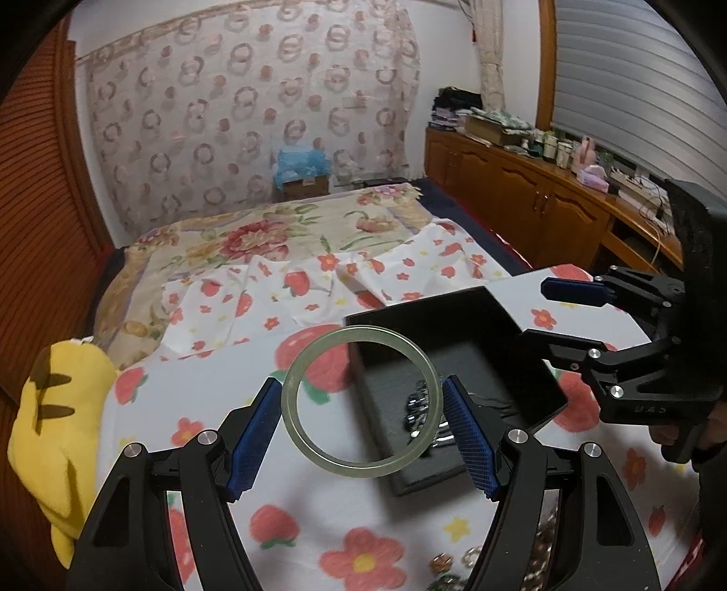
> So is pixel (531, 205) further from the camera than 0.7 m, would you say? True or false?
true
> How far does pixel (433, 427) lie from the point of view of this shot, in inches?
4.3 in
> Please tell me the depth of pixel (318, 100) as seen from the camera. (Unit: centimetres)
145.4 cm
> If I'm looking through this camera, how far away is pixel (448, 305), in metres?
0.226 m
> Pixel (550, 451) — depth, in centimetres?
6.6 cm
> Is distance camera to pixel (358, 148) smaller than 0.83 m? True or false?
false
